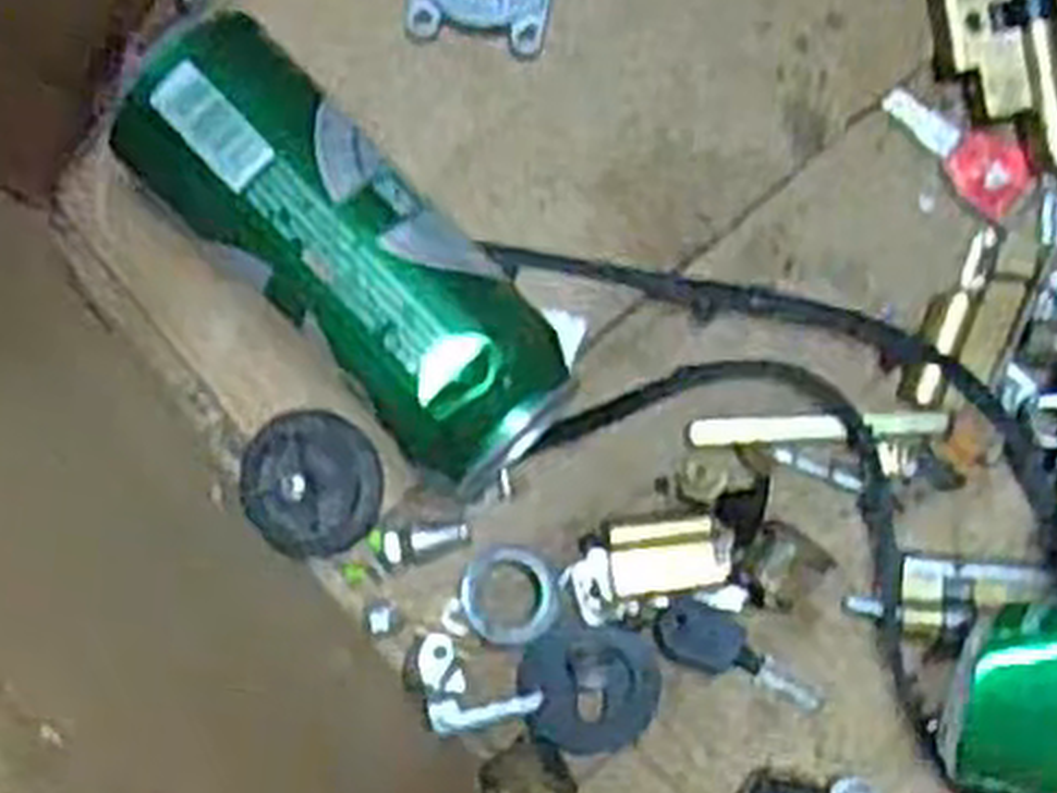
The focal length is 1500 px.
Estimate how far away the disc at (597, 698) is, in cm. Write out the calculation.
Opposite edges: (516, 688), (662, 688)
Real size ≈ 5.3 cm
Apparent size = 662 - 516 = 146 px
Depth = focal length × real size / apparent size = 1500 × 5.3 / 146 = 54.5 cm
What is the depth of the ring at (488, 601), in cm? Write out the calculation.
Opposite edges: (507, 546), (507, 650)
Real size ≈ 3.7 cm
Apparent size = 650 - 546 = 104 px
Depth = focal length × real size / apparent size = 1500 × 3.7 / 104 = 53.4 cm
